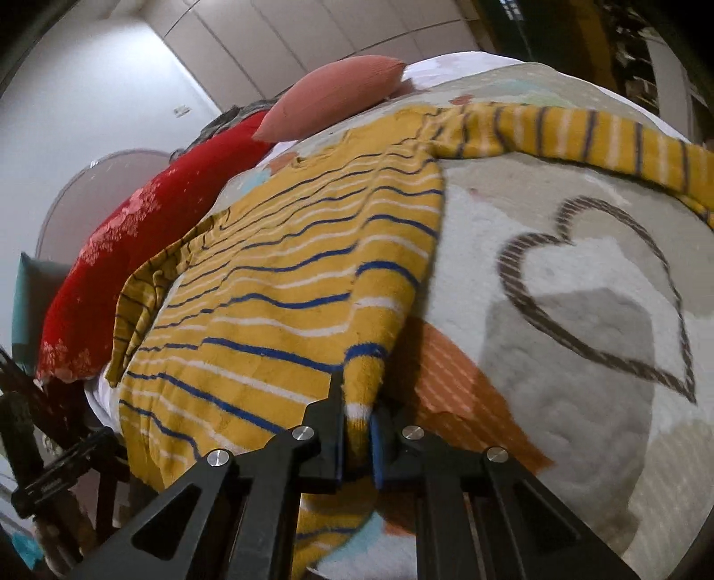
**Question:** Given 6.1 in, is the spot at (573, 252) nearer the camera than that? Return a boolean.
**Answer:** True

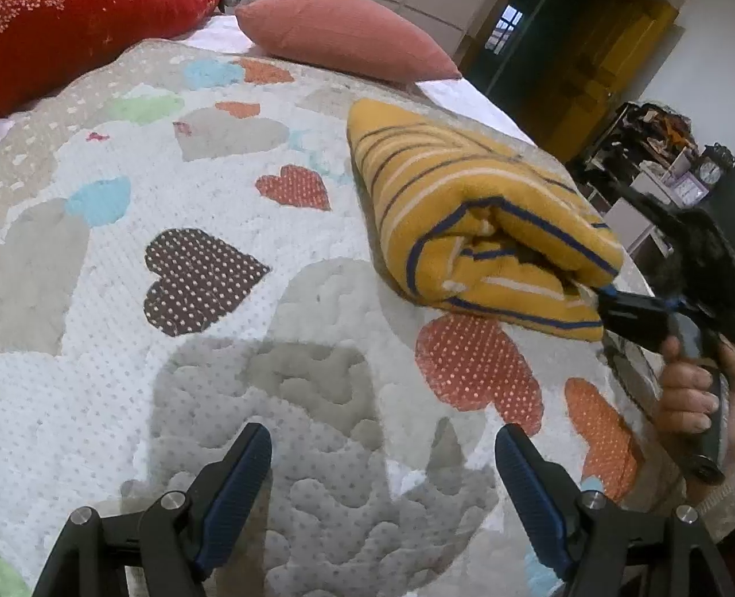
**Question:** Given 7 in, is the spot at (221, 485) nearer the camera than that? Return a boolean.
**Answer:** True

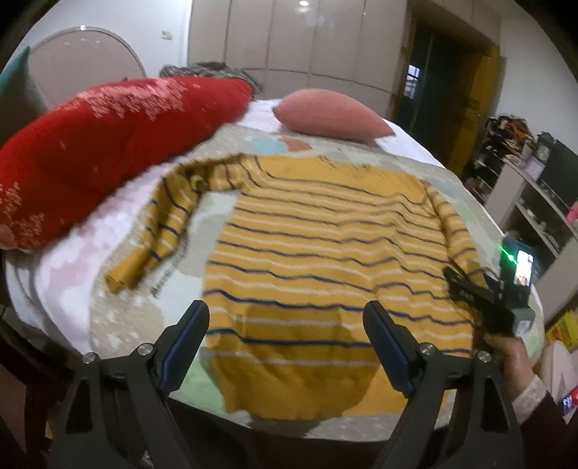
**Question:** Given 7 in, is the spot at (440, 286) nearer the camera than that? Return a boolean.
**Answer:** False

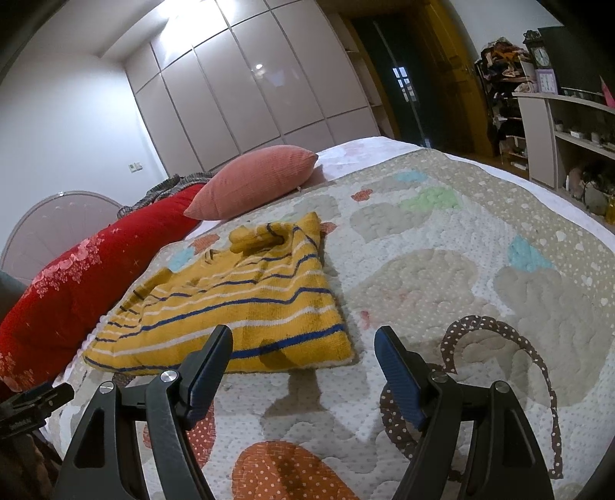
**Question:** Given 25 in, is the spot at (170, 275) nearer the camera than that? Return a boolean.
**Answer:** True

